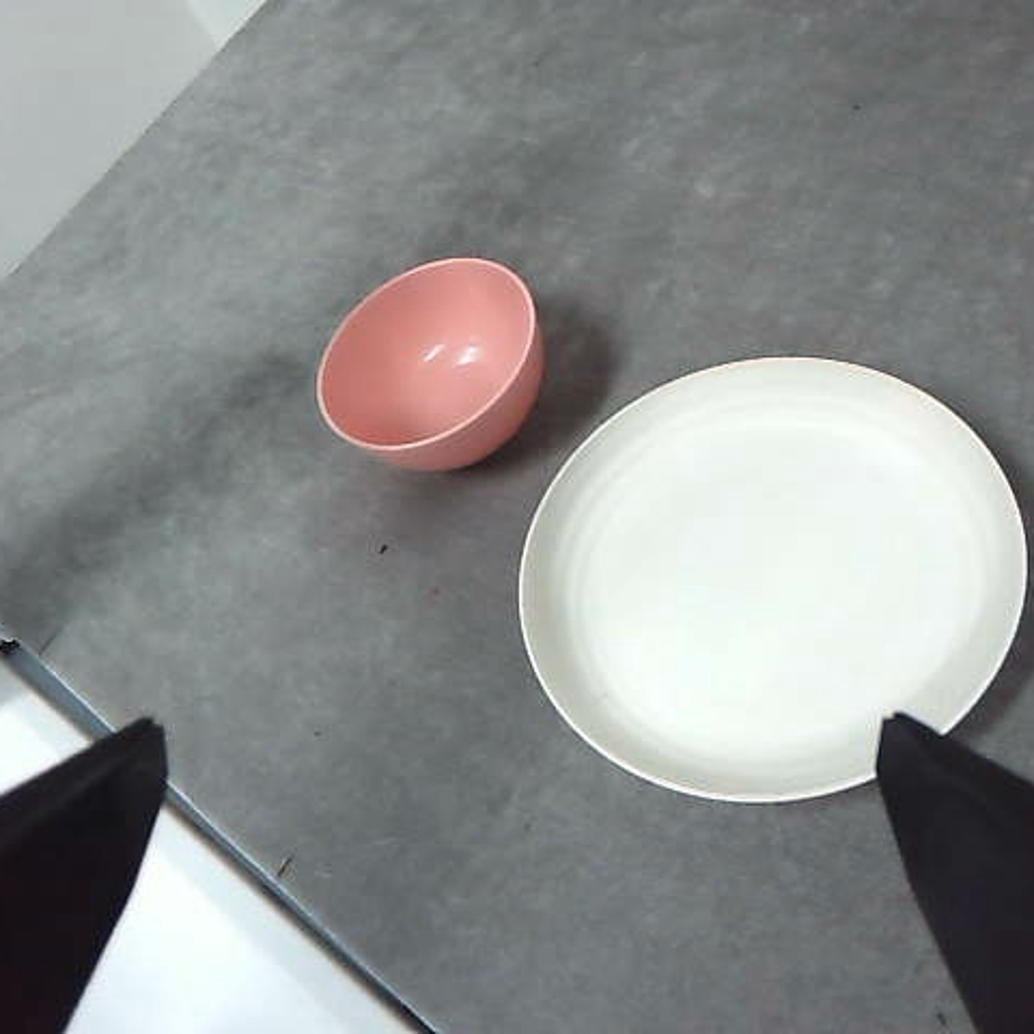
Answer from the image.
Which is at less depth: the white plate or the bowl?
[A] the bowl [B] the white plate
[B]
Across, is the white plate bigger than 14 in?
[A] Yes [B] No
[B]
